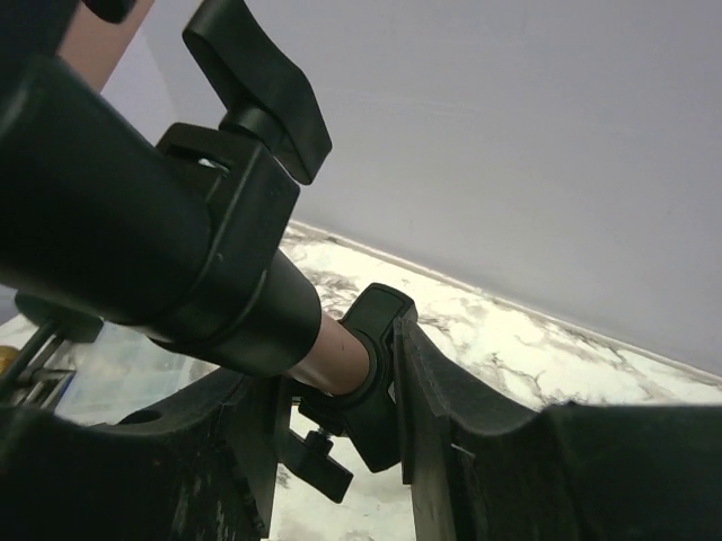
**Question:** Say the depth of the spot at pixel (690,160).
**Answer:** About 0.365 meters.

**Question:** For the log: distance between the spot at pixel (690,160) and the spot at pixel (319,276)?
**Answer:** Close to 0.458 meters.

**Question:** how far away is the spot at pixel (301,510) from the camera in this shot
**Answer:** The camera is 0.402 meters from the spot at pixel (301,510).

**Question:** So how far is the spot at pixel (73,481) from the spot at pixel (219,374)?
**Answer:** Just about 0.055 meters.

